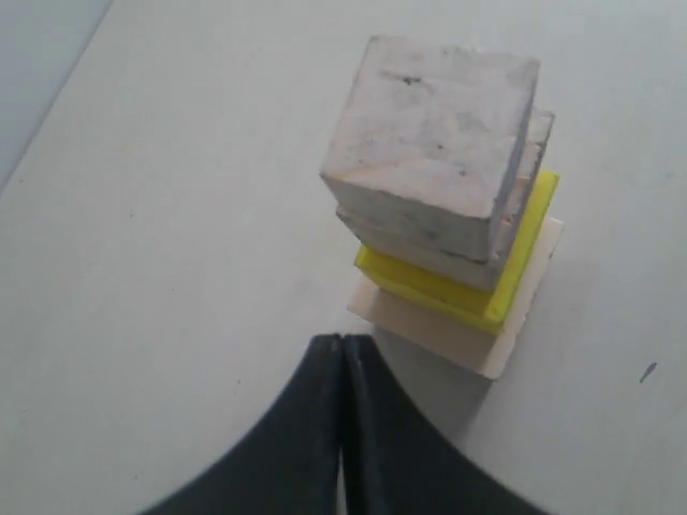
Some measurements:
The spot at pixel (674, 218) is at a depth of 12 inches.
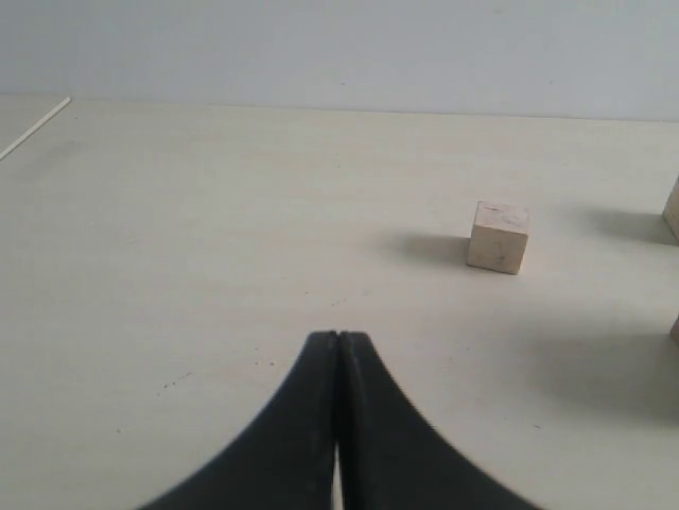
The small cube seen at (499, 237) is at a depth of 16 inches.
